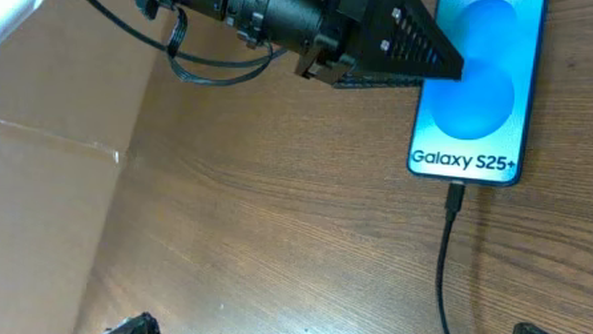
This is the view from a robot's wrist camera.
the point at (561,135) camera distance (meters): 0.25
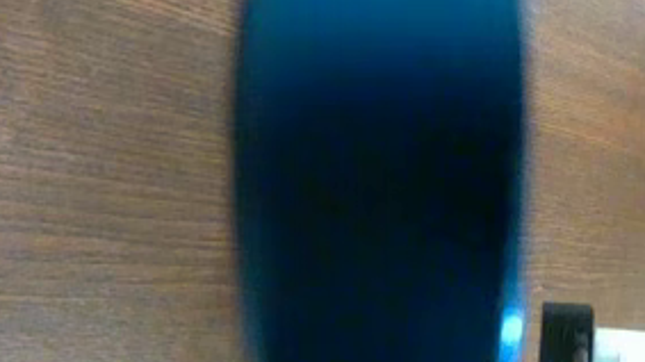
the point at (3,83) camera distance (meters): 0.25
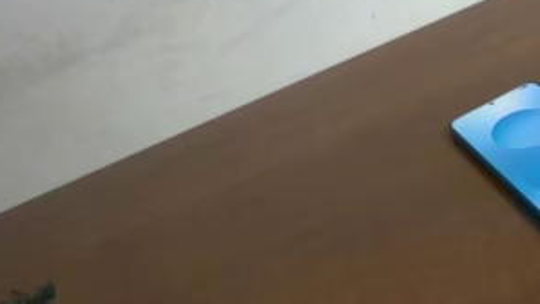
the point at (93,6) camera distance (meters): 0.58
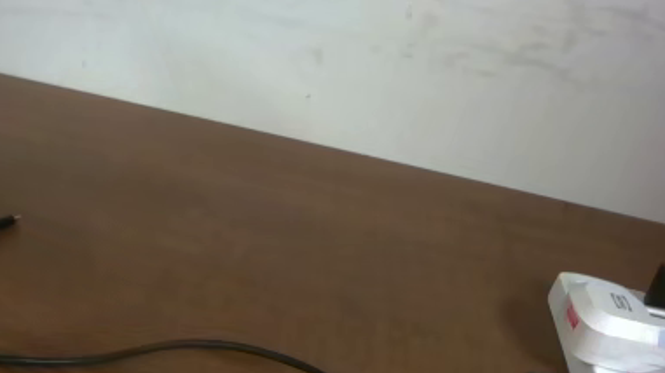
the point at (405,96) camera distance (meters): 0.61
